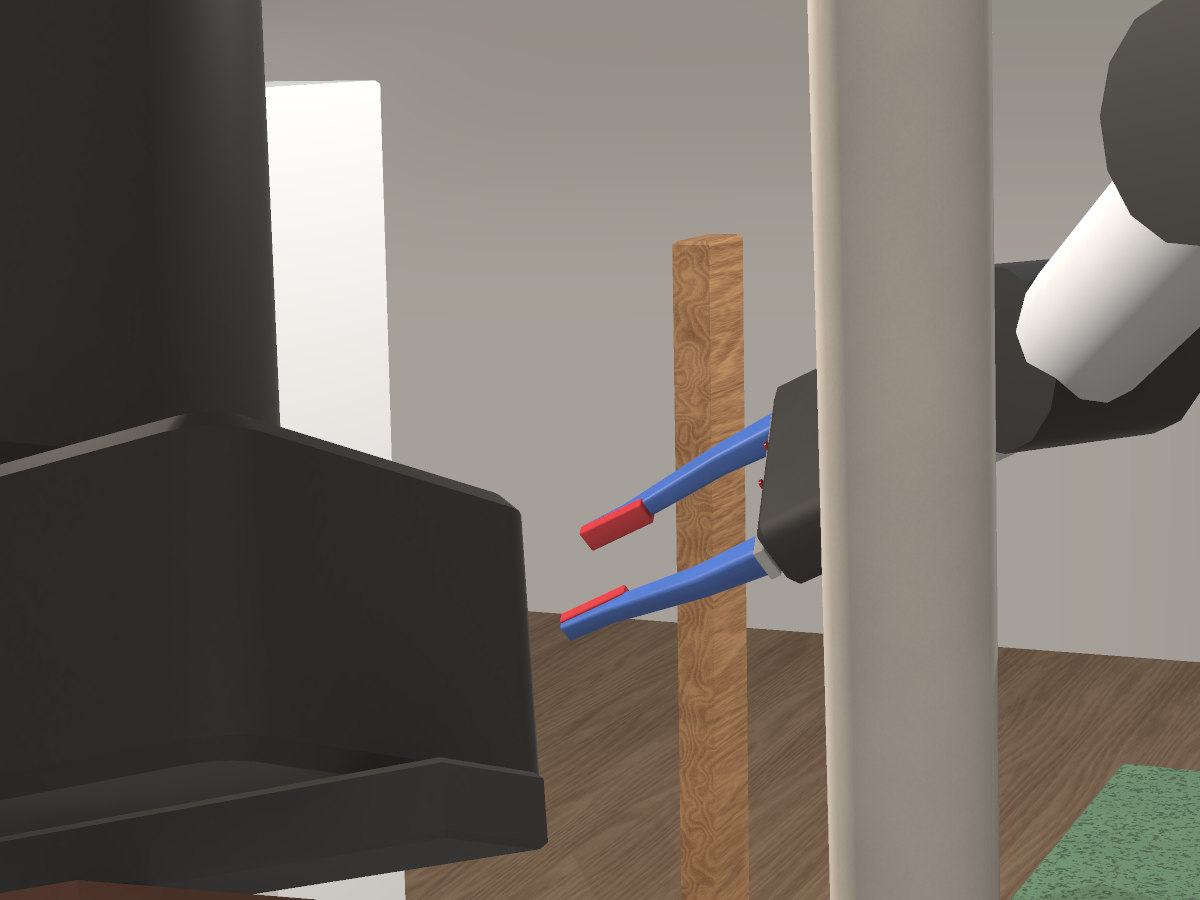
Input: What's farther from the viewpoint: the surface at (541, 898) or the surface at (117, 194)?
1: the surface at (117, 194) 2: the surface at (541, 898)
Output: 2
Input: From where this photo was taken, how far away is the surface at (693, 577)?
1: 7.7 feet 2: 4.3 feet
Output: 2
Input: how far is it the surface at (1174, 407) to the surface at (117, 194)
1: 3.6 feet 2: 1.2 feet 3: 0.7 feet 4: 2.1 feet
Output: 1
